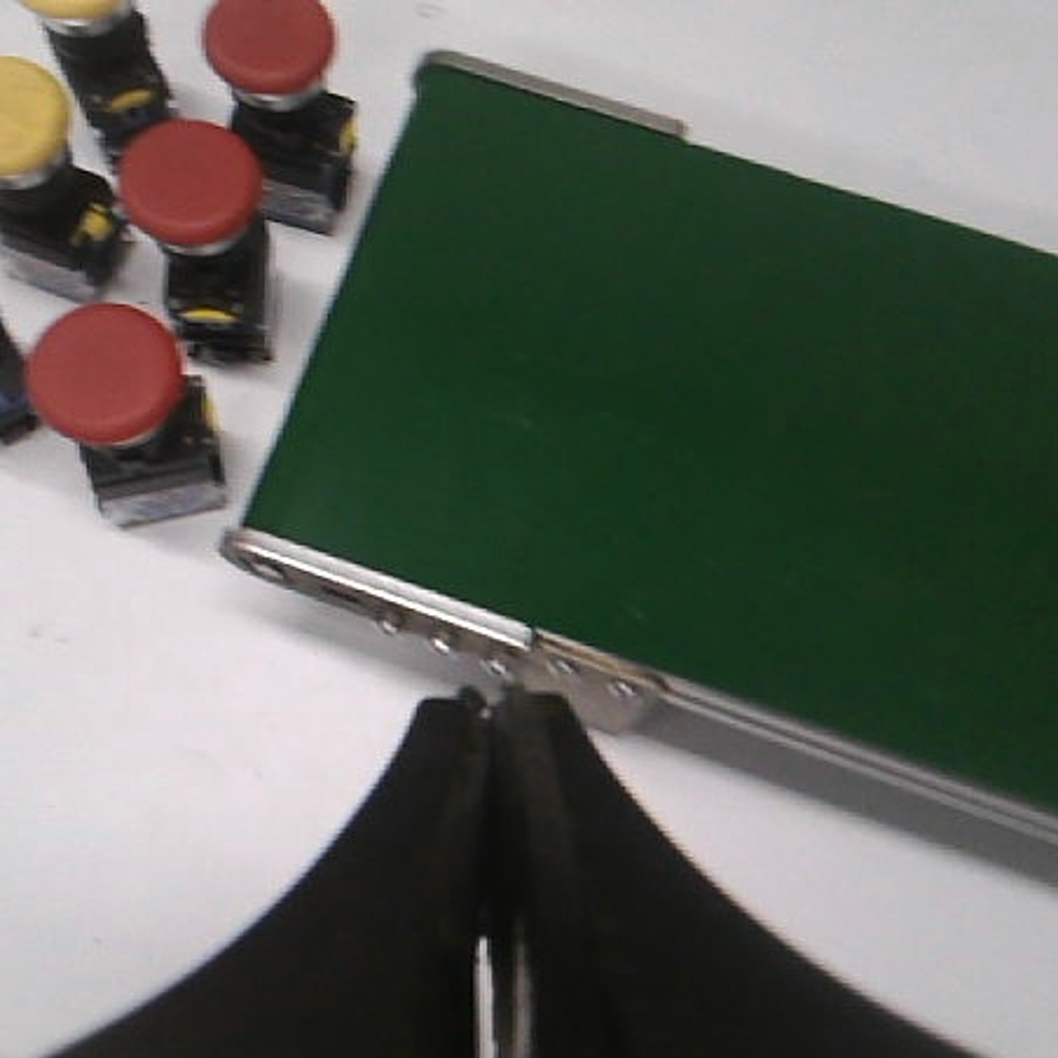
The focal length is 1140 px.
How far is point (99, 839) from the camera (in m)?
0.322
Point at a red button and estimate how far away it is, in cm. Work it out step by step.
Location: (104, 375)
Edges: (55, 323), (158, 426)
Size in the image = sqrt((158 - 55)^2 + (426 - 323)^2) = 146 px
True size ≈ 3.7 cm
Distance from the camera = focal length * true size / size in the image = 1140 * 3.7 / 146 = 28.9 cm
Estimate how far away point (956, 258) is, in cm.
31.9
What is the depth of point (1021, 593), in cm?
28.7
